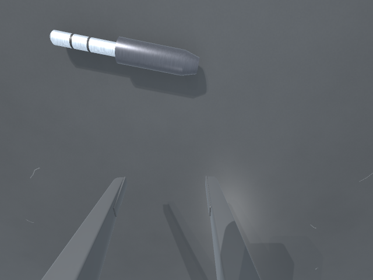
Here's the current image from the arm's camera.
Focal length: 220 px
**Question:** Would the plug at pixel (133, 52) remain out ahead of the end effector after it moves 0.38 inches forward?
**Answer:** Yes

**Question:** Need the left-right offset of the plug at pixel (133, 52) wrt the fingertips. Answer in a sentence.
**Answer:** To be in line with the plug at pixel (133, 52), the fingertips should slide 0.5 inches to the left.

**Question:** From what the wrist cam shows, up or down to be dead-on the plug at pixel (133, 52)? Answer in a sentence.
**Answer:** In this camera frame, the fingers aim at the plug at pixel (133, 52) once they move up.

